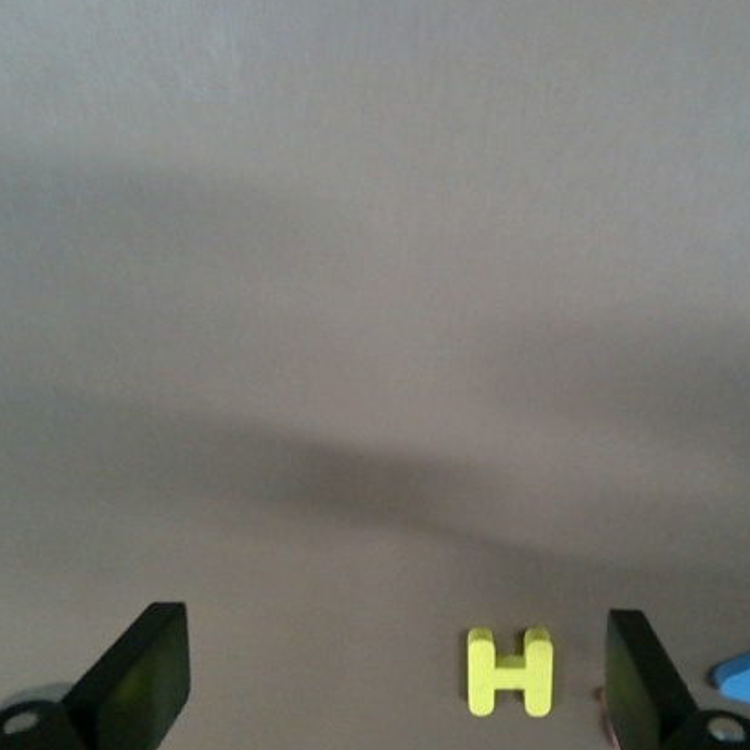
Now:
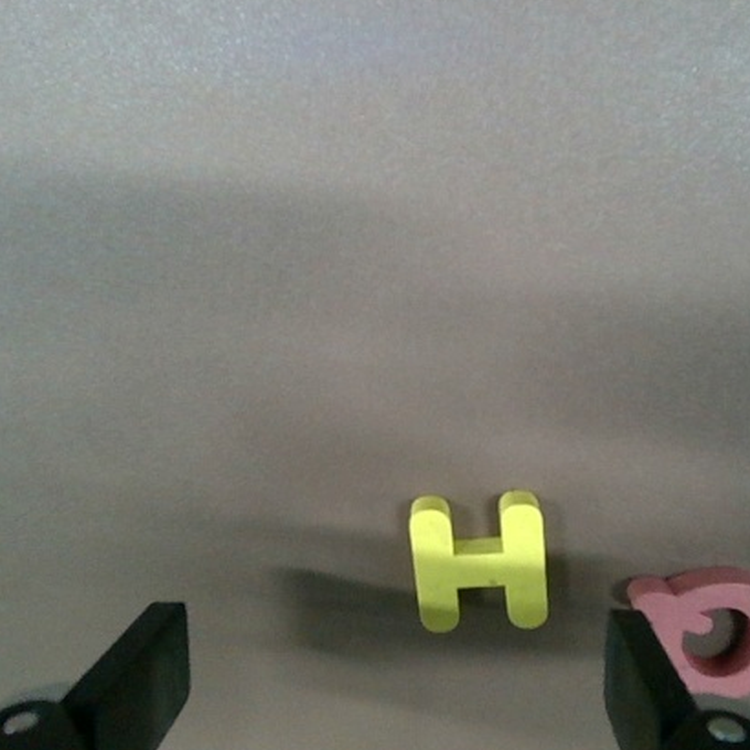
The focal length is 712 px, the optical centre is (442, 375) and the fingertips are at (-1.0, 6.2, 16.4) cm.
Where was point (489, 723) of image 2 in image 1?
out of view
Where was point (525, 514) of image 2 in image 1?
[542, 647]
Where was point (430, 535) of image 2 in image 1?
[481, 655]
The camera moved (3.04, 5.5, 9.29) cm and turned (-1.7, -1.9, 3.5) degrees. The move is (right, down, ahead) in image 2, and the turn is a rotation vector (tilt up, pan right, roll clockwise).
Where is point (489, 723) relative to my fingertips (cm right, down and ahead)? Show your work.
Same point in image 1: out of view, so can't triangulate
Depth by eye ≈ 18.1 cm
Right of the camera = (x − centre x) × depth / focal length = (489 − 442) × 18.1 / 712 = 1.2 cm
Down from the camera = (y − centre y) × depth / focal length = (723 − 375) × 18.1 / 712 = 8.8 cm
Offset = (right, down, depth) − fingertips = (1.2, 8.8, 18.1) − (-1.0, 6.2, 16.4) = (2.2, 2.6, 1.7) cm
Between the fingers? no
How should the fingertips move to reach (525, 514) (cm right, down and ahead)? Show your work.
Same point in image 1: (542, 647)
Lens distortion: small
Without the rotation = (542, 647) rotated by (1.7, 1.9, -3.5) degrees = (581, 617)
Disparity in y = 617 − 514 = 103 px
Pixels from centre = 617 − 375 = 242 px
Depth = (focal length × move down − pixels from centre × move ahead) / disparity = (712 × 5.5 − 242 × 9.29) / 103 = (3916 − 2248.18) / 103 = 1667.82 / 103 = 16.2 cm
Right of the camera = (x − centre x) × depth / focal length = (525 − 442) × 16.2 / 712 = 1.9 cm
Down from the camera = (y − centre y) × depth / focal length = (514 − 375) × 16.2 / 712 = 3.2 cm
Offset = (right, down, depth) − fingertips = (1.9, 3.2, 16.2) − (-1.0, 6.2, 16.4) = (2.9, -3.0, -0.2) cm
Between the fingers? no
